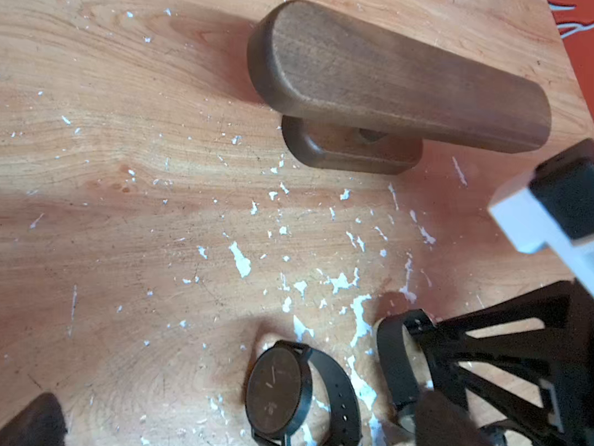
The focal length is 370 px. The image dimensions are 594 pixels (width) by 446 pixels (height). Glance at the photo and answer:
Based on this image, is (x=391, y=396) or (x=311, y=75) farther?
(x=391, y=396)

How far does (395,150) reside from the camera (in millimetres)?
301

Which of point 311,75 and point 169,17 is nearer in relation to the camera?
point 311,75

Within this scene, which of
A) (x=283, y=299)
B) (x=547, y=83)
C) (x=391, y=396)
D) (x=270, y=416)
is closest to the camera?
(x=270, y=416)

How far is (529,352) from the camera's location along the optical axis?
0.757ft

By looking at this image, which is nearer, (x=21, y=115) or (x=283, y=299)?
(x=21, y=115)

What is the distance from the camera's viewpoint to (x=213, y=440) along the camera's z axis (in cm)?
18.7

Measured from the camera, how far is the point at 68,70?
18.1cm

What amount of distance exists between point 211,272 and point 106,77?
0.121 m

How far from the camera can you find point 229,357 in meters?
0.202

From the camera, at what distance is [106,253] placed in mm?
174

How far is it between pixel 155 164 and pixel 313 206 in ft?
0.369

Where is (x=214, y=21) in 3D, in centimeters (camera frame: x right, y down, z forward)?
(-5.9, -13.4, 25.0)

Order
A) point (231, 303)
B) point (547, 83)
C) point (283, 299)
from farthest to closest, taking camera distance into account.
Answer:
point (547, 83) > point (283, 299) > point (231, 303)

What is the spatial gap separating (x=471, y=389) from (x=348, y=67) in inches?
8.28

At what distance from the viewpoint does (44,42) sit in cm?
17.7

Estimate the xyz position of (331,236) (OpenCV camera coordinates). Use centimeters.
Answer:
(2.2, 0.8, 26.6)

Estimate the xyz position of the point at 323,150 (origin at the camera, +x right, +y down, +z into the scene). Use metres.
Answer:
(0.016, -0.046, 0.256)

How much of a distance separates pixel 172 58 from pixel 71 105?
7.2cm

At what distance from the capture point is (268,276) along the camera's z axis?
8.99 inches

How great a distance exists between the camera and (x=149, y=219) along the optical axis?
0.627 feet

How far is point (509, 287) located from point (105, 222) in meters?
0.353

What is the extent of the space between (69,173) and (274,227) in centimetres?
12.4
